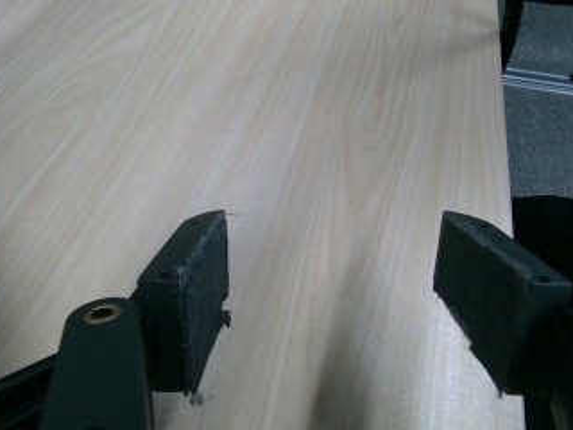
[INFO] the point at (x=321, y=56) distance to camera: 24 centimetres
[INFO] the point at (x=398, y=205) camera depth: 18 centimetres
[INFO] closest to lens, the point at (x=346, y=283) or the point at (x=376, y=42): The point at (x=346, y=283)
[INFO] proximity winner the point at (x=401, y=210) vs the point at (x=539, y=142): The point at (x=401, y=210)
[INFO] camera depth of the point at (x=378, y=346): 14 centimetres
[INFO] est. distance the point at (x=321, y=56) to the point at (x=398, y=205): 12 centimetres
